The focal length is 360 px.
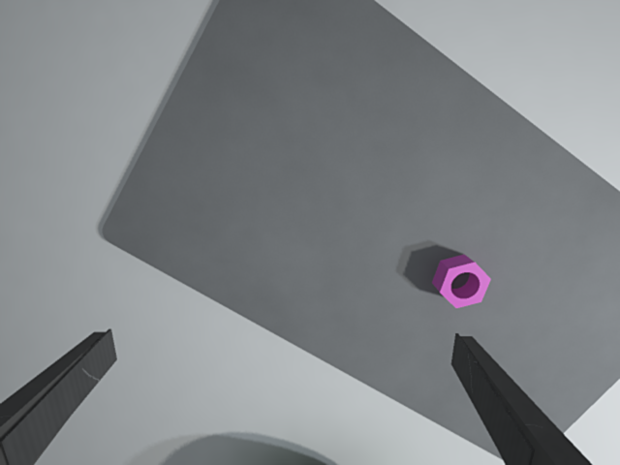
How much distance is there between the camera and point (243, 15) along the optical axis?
8.75 inches

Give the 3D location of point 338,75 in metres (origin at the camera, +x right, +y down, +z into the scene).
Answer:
(0.018, -0.102, 0.233)

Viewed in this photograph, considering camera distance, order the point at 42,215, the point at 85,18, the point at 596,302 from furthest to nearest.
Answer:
the point at 596,302, the point at 42,215, the point at 85,18

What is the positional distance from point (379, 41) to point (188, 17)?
0.120 metres

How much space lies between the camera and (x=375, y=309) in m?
0.280

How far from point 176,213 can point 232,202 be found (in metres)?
0.041

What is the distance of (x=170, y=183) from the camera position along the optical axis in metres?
0.250

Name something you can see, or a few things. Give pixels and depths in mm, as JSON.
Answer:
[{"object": "nut", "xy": [469, 289], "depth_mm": 268}]

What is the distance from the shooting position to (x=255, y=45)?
227 mm

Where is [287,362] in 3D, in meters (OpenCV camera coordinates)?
(-0.019, 0.107, 0.295)

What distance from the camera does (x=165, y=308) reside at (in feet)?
0.916

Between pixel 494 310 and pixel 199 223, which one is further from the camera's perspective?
pixel 494 310

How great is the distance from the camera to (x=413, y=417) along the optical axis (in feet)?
1.027

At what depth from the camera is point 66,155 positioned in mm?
246

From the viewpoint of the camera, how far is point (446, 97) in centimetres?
23.8

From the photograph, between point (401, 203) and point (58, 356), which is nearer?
point (401, 203)

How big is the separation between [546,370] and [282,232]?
249 millimetres

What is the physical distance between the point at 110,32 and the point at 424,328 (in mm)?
302
